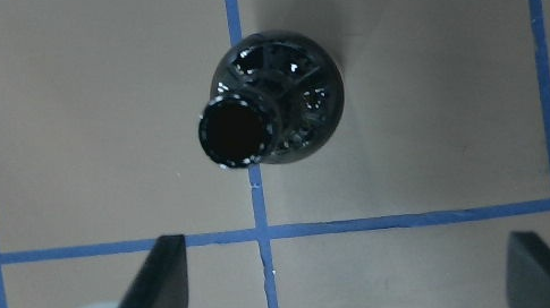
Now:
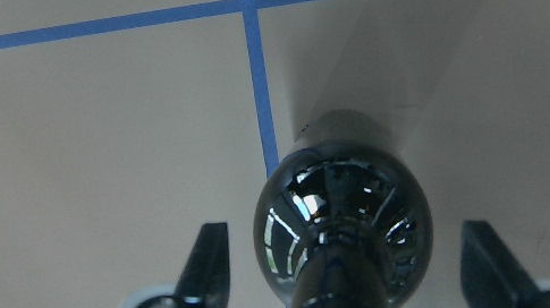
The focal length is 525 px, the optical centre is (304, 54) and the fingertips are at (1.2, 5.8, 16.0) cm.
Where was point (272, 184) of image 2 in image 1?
[224, 58]
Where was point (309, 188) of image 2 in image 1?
[250, 63]
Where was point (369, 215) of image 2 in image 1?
[292, 78]
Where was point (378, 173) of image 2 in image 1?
[307, 55]
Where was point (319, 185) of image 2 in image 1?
[258, 59]
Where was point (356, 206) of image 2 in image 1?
[284, 69]
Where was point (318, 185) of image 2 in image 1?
[258, 60]
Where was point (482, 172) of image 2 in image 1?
[417, 91]
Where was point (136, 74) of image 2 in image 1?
[129, 4]
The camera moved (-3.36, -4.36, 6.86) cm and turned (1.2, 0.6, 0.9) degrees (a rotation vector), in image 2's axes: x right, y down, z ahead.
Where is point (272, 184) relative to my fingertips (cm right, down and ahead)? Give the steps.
Same point in image 1: (224, 58)
Lens distortion: small
Corrected for the turn = (224, 58) rotated by (-1.2, -0.6, -0.9) degrees = (218, 70)
Parallax in y = 70 - 184 = -114 px
Pixels from centre = 70 - 54 = 16 px
Depth = (focal length * move down - pixels from centre * move ahead) / parallax = (525 * (-4.36) - 16 * 6.86) / (-114) = (-2289 - 109.76) / (-114) = -2398.76 / (-114) = 21.0 cm
Right of the camera = (x - centre x) * depth / focal length = (272 - 304) * 21.0 / 525 = -1.3 cm
Down from the camera = (y - centre y) * depth / focal length = (184 - 54) * 21.0 / 525 = 5.2 cm
Offset = (right, down, depth) - fingertips = (-1.3, 5.2, 21.0) - (1.2, 5.8, 16.0) = (-2.5, -0.6, 5.0) cm
If I closed now, would that point be between the fingertips? no
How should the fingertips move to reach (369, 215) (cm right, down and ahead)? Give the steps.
Same point in image 1: (292, 78)
Lens distortion: small
Corrected for the turn = (292, 78) rotated by (-1.2, -0.6, -0.9) degrees = (287, 89)
Parallax in y = 89 - 215 = -126 px
Pixels from centre = 89 - 54 = 35 px
Depth = (focal length * move down - pixels from centre * move ahead) / parallax = (525 * (-4.36) - 35 * 6.86) / (-126) = (-2289 - 240.1) / (-126) = -2529.1 / (-126) = 20.1 cm
Right of the camera = (x - centre x) * depth / focal length = (369 - 304) * 20.1 / 525 = 2.5 cm
Down from the camera = (y - centre y) * depth / focal length = (215 - 54) * 20.1 / 525 = 6.2 cm
Offset = (right, down, depth) - fingertips = (2.5, 6.2, 20.1) - (1.2, 5.8, 16.0) = (1.3, 0.4, 4.1) cm
If I closed now, would that point be between the fingertips? no
